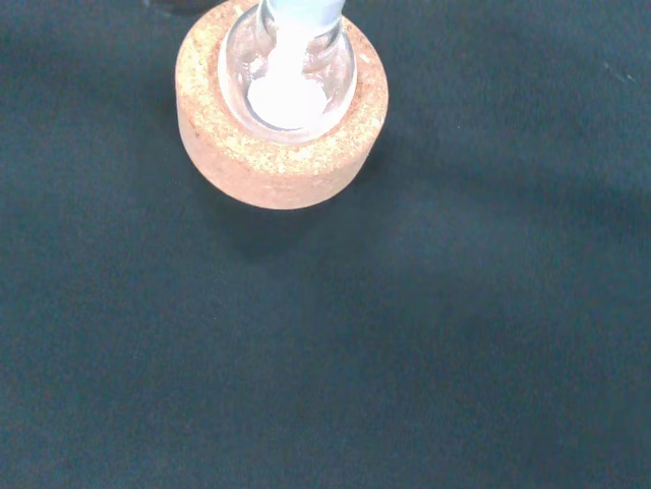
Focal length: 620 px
Out of the spot at 284,128 and the spot at 591,184, the one further from the camera is the spot at 591,184.
The spot at 632,413 appears at a camera distance of 0.245 m.
The depth of the spot at 319,418 is 0.220 m.
Relative to the camera, the spot at 405,130 sits at a depth of 0.268 m.
Measured from the camera, the spot at 435,371 is 0.234 m away.
